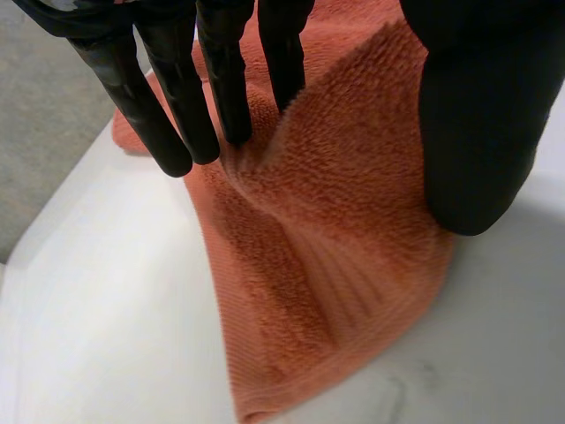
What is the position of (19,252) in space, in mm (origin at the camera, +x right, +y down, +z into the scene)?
(-369, 52, 481)

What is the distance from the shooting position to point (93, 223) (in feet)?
1.084

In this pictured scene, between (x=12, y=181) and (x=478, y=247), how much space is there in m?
0.600

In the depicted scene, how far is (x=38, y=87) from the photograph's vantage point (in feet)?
1.548

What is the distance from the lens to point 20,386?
0.824 ft

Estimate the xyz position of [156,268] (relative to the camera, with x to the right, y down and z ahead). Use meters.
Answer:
(-0.077, 0.033, 0.211)

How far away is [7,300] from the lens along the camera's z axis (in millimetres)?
391

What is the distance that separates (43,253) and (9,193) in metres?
0.180

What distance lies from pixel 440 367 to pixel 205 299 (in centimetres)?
11.0

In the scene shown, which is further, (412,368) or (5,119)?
(5,119)

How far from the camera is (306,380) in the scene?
0.111 metres

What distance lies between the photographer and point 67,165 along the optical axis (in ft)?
1.717

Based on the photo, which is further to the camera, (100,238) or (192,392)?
(100,238)

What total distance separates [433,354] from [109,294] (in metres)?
0.212

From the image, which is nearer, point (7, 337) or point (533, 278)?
point (533, 278)

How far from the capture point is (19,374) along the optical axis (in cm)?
26.2

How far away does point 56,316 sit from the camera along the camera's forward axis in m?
0.273

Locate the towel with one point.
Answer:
[335, 257]
